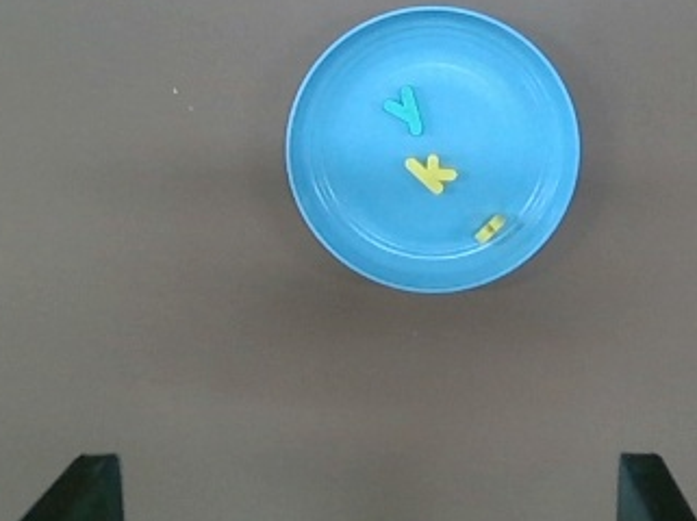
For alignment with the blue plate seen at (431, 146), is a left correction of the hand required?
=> nope
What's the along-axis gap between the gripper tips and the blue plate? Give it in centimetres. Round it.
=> approx. 43 cm
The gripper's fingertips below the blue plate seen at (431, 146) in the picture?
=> yep
